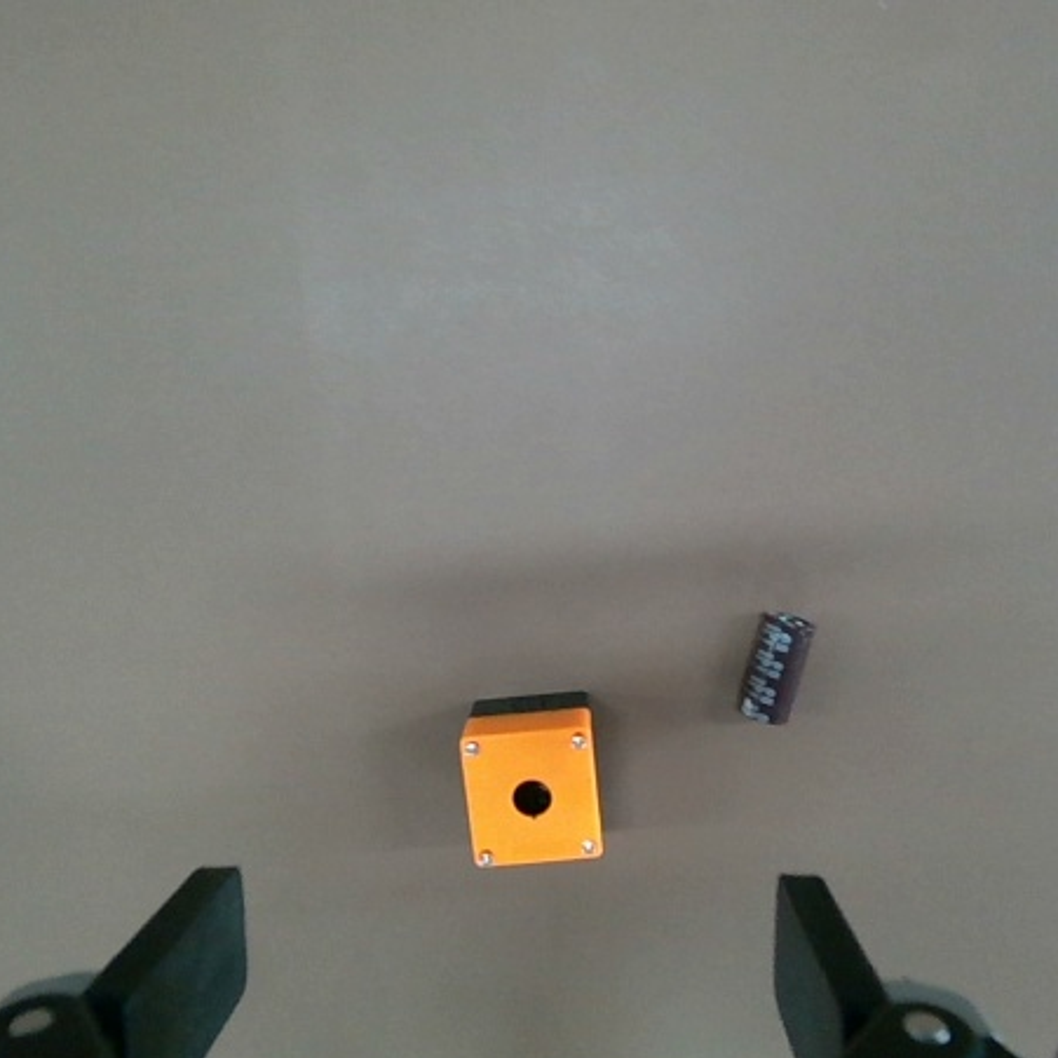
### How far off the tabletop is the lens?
52.9 cm

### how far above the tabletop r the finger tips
38.1 cm

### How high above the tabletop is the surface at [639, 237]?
0.0 cm

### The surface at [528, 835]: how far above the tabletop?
6.2 cm

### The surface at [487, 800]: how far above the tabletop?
6.2 cm

